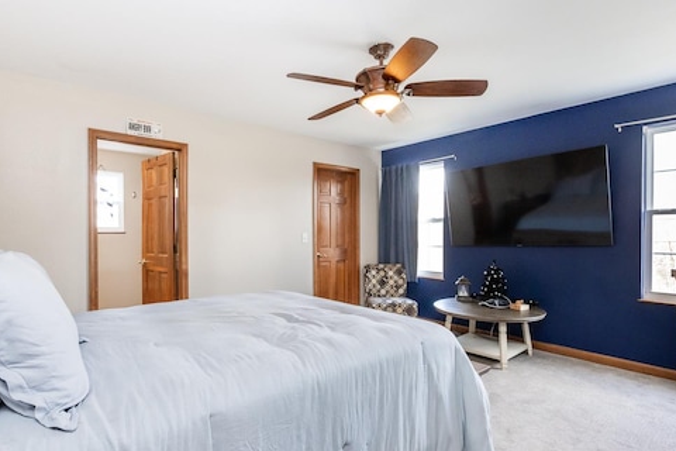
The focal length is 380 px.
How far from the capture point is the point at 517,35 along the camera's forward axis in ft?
8.70

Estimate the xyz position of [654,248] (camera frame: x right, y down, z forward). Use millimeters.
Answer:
(2777, 229, 3646)

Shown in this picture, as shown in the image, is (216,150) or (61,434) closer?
(61,434)

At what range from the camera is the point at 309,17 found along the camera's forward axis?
2.32m

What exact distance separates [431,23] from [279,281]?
9.91ft

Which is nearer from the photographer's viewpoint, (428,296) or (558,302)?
(558,302)

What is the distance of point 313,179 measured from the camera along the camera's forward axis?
15.9 feet

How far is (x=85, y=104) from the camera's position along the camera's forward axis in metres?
3.15

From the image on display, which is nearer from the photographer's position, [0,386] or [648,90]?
[0,386]

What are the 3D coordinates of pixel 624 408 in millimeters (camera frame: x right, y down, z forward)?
(1996, 1295, 2774)

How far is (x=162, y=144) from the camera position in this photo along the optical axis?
359cm

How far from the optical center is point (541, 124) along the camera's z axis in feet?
14.0

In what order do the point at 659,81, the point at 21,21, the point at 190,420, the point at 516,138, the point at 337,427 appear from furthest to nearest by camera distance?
the point at 516,138
the point at 659,81
the point at 21,21
the point at 337,427
the point at 190,420

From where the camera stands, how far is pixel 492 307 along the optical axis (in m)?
3.94

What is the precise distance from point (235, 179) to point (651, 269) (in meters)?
4.03

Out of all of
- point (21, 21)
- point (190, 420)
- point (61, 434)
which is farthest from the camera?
point (21, 21)

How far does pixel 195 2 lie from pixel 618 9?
93.4 inches

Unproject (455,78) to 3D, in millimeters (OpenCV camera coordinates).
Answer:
(915, -1157, 3241)

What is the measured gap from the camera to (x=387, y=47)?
104 inches

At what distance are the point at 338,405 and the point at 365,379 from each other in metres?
0.15

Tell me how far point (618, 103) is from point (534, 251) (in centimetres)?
152

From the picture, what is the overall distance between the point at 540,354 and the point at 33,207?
4.88 metres

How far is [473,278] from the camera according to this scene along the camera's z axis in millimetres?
4695
